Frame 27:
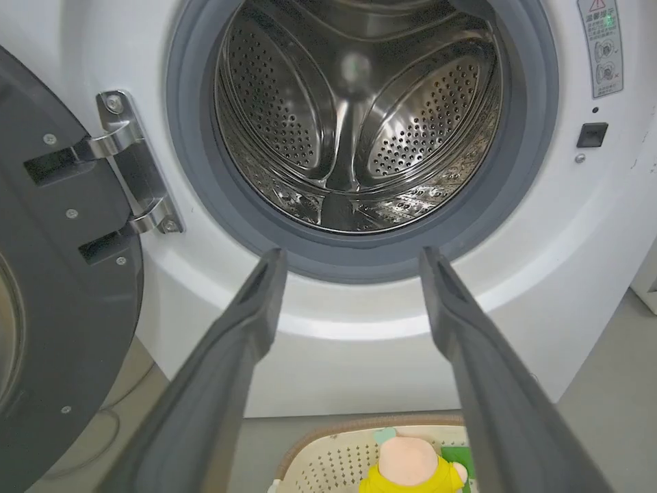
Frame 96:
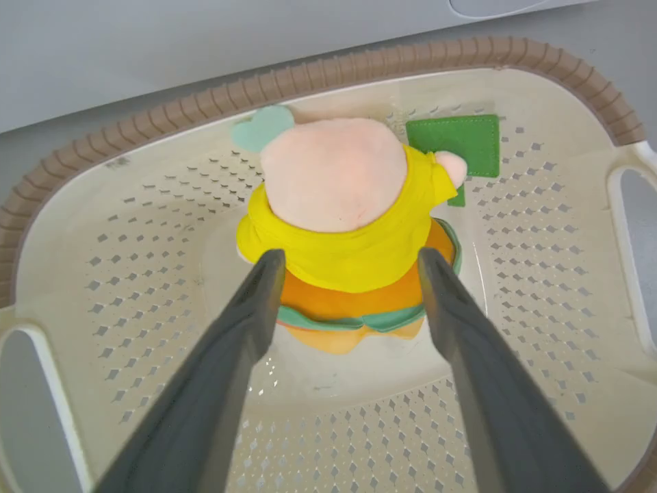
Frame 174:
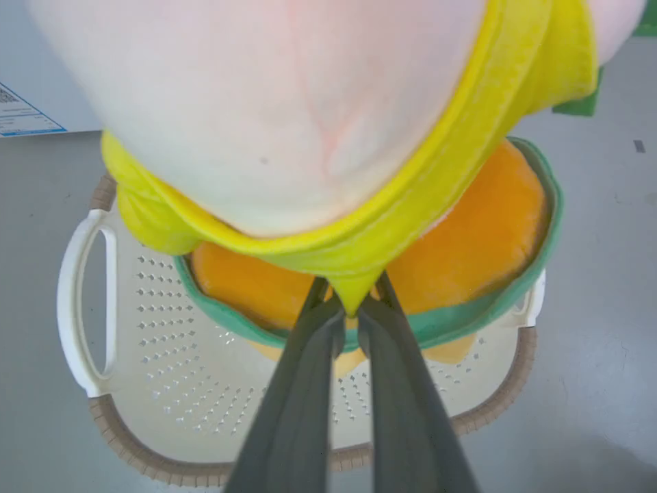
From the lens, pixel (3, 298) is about 37.6 cm away.
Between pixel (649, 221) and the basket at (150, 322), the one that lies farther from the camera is pixel (649, 221).
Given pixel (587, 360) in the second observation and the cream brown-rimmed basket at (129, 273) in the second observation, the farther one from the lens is the cream brown-rimmed basket at (129, 273) in the second observation.
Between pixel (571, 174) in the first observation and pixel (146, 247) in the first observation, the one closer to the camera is pixel (571, 174) in the first observation.
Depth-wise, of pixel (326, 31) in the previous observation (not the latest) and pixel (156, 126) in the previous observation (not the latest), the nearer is pixel (156, 126) in the previous observation (not the latest).
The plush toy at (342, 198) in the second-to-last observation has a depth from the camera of 16.4 cm.
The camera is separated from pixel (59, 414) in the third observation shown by 35.4 cm.
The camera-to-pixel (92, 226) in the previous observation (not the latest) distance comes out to 18.9 cm.
